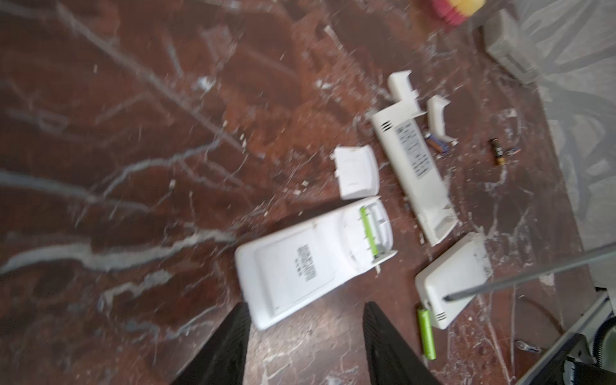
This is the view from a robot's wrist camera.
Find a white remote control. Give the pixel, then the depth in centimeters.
(x=300, y=266), 16.2 cm
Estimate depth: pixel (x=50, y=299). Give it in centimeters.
11.5 cm
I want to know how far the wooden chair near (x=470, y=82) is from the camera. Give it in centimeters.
I can't tell, because I don't see any wooden chair.
